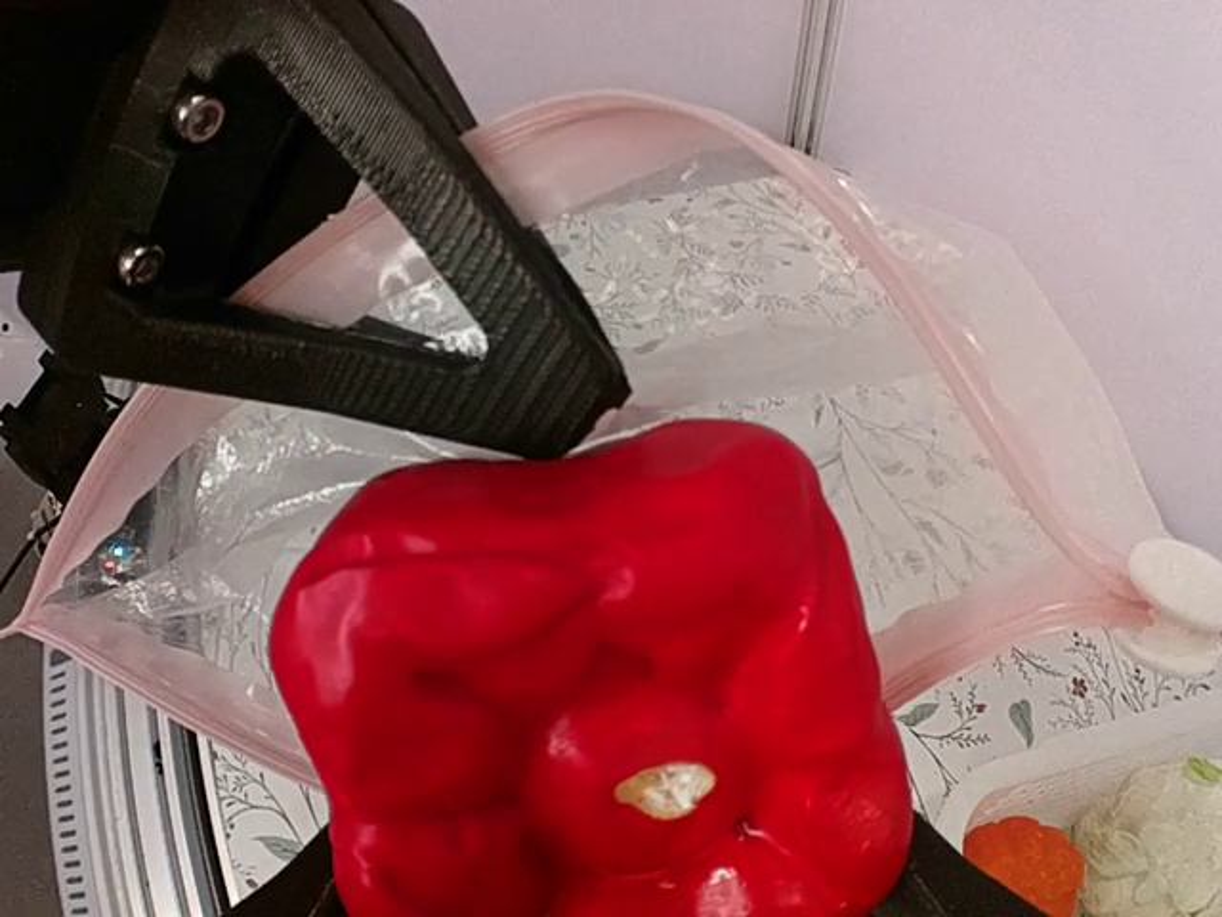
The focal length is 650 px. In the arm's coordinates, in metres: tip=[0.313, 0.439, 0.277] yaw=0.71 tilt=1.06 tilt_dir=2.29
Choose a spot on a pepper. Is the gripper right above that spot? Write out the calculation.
Pepper: pixel (579, 682)
Where the gripper would land: (622, 788)
Offset right in the image ≈ -0.003 m
Offset up in the image ≈ 0.005 m
Image right, in the arm's axes = (cos(yaw), sin(yaw)) = (cos(0.71), sin(0.71)) = (0.758, 0.652)
Image up, in the arm's axes = (-sin(yaw), cos(yaw)) = (-0.652, 0.758)
Move = offset right * image right + offset up * image up = -0.003 * (0.758, 0.652) + 0.005 * (-0.652, 0.758) = (-0.006, 0.002) m
New position = tip + move = (0.313, 0.439) + (-0.006, 0.002) = (0.307, 0.441) m
Length of the move = sqrt((-0.006)^2 + 0.002^2) = 0.006 m
Lined up (within 0.02 m)? 0.006 < 0.02, so yes
